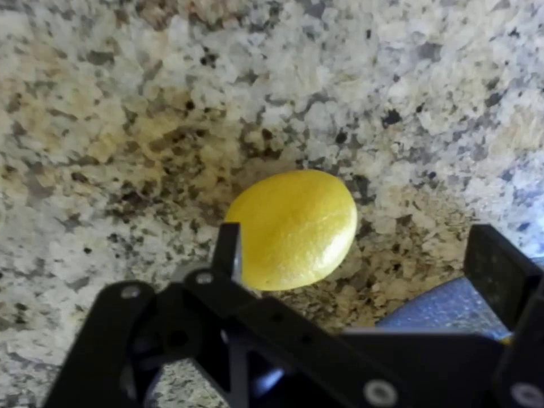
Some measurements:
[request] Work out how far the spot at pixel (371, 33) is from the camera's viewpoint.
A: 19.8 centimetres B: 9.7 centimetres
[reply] A
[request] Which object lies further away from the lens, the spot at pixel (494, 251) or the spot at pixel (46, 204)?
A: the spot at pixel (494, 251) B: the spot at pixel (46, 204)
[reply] B
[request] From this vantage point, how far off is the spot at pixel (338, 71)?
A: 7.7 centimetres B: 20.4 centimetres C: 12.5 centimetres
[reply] B
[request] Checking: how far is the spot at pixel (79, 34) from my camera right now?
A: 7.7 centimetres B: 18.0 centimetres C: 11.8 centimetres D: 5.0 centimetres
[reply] B
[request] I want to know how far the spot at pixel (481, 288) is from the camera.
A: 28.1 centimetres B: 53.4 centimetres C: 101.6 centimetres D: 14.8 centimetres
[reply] D
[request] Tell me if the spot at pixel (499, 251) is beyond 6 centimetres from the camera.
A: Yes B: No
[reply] A
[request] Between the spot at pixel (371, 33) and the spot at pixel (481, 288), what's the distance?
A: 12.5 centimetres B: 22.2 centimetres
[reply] A
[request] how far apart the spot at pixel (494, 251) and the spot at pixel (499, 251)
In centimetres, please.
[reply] 0.3 centimetres
